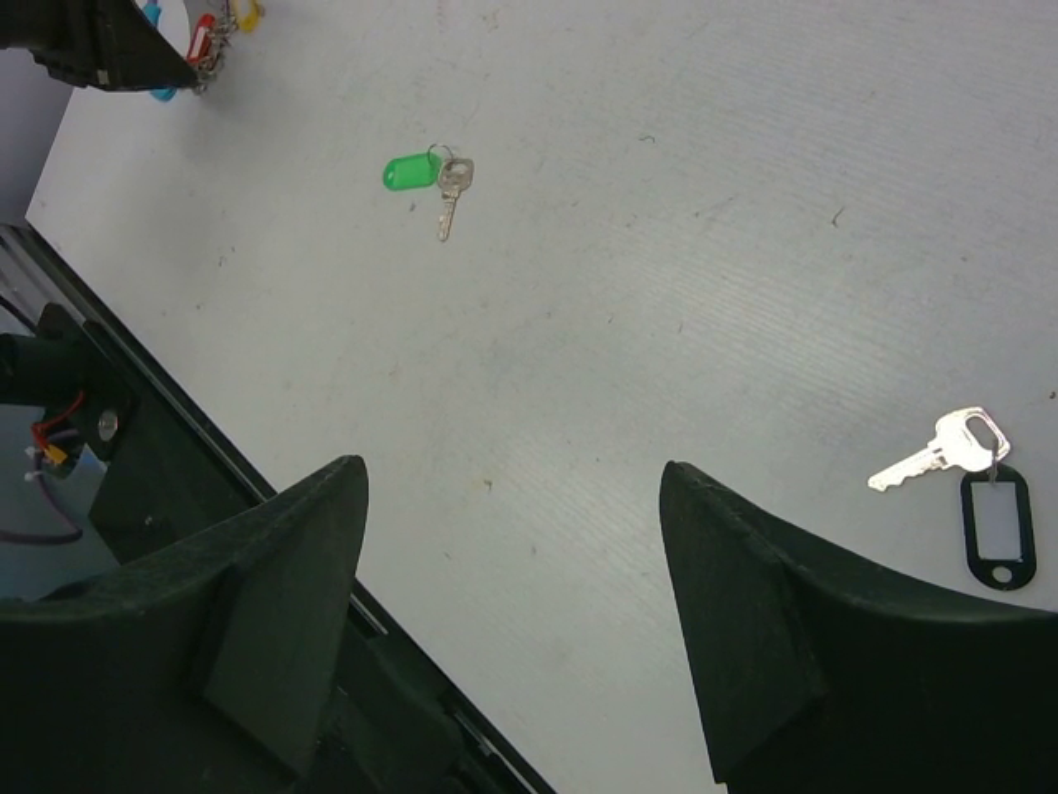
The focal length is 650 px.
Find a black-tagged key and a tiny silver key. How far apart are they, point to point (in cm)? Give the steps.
Black-tagged key: pixel (997, 511), depth ≈ 25.4 cm
Tiny silver key: pixel (457, 172), depth ≈ 41.2 cm
Difference across the image ≈ 29.6 cm
Depth difference = 41.2 − 25.4 = 15.8 cm
Distance = √(difference across the image² + depth difference²) = √(29.6² + 15.8²) = 33.6 cm
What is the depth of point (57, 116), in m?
0.733
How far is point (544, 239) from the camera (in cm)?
37.4
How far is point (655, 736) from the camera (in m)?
0.312
